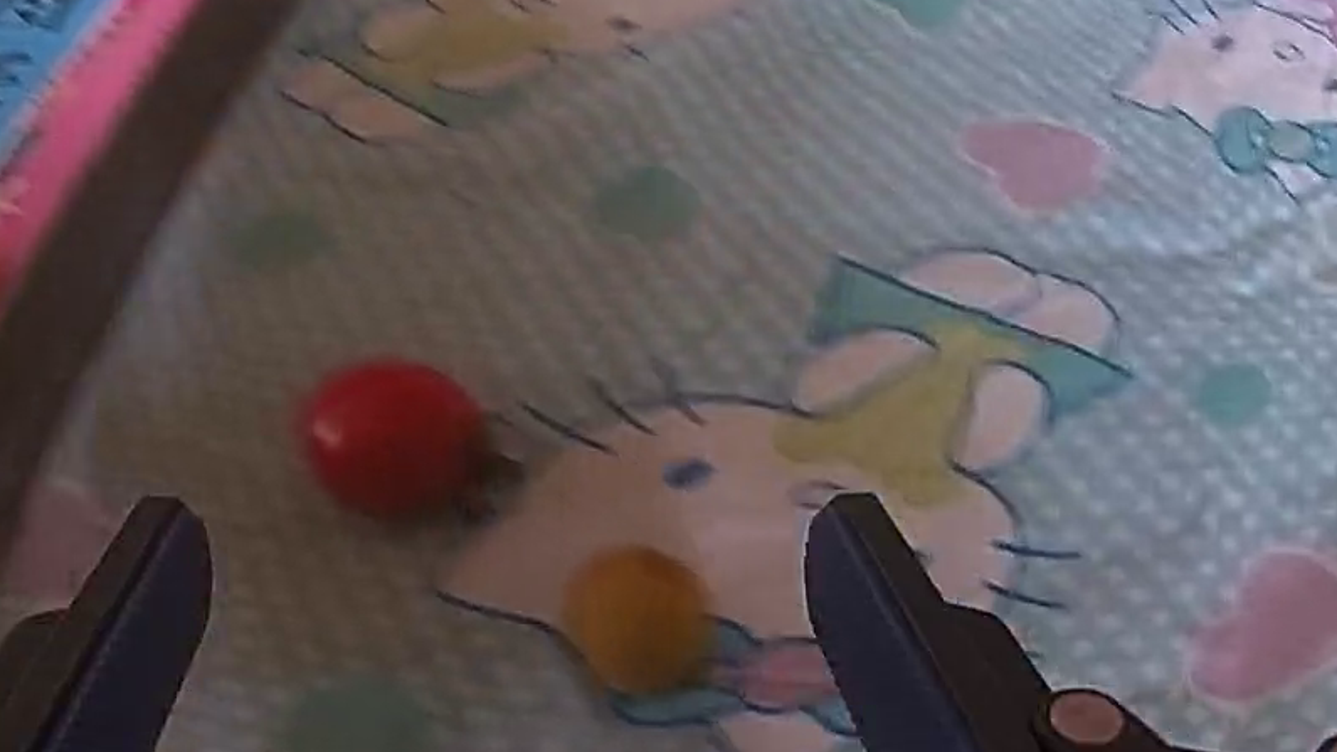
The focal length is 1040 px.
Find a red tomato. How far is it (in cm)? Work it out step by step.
Position in the image: (394, 436)
Opposite edges: (306, 458), (486, 420)
Apparent size = sqrt((486 - 306)**2 + (458 - 420)**2) = 184 px
True size ~ 3.3 cm
Depth = focal length * true size / apparent size = 1040 * 3.3 / 184 = 18.7 cm
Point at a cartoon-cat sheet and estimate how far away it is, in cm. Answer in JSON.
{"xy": [1033, 243], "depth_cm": 20.0}
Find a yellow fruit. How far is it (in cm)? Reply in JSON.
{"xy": [638, 616], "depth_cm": 15.6}
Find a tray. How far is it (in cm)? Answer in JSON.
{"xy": [192, 41], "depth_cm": 23.8}
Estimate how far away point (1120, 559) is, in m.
0.15
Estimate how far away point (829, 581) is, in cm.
10.7
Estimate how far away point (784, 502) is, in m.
0.17
